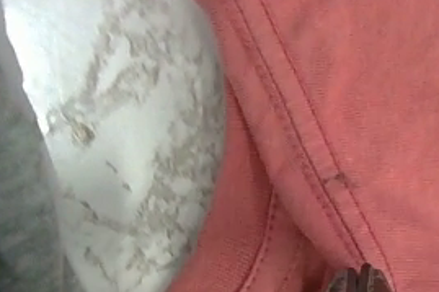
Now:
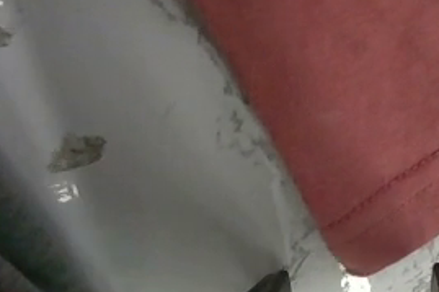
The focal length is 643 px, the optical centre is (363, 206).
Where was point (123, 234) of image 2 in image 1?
out of view
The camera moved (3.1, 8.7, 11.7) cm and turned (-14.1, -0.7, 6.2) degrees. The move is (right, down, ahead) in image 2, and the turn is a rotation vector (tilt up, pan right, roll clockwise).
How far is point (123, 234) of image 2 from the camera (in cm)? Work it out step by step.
Same point in image 1: out of view, so can't triangulate
Estimated depth ≈ 13.1 cm
